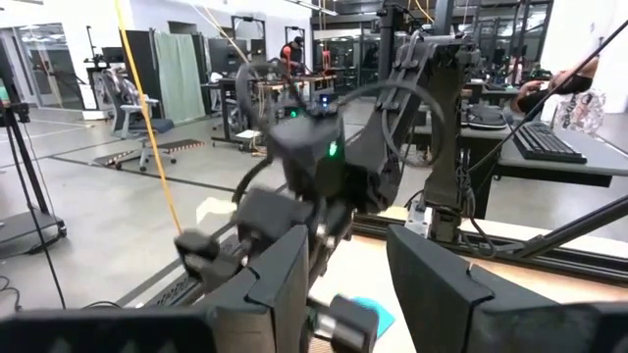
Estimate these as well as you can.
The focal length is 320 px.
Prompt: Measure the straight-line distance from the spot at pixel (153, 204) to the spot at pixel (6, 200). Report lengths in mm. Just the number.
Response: 1366

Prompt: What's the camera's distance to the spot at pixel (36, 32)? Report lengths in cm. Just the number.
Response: 486.4

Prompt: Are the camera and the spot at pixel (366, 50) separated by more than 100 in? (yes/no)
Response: yes

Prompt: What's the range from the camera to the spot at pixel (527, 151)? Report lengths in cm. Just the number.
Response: 98.0

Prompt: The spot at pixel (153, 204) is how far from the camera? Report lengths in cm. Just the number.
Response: 283.6

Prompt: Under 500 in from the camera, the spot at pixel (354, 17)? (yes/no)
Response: yes

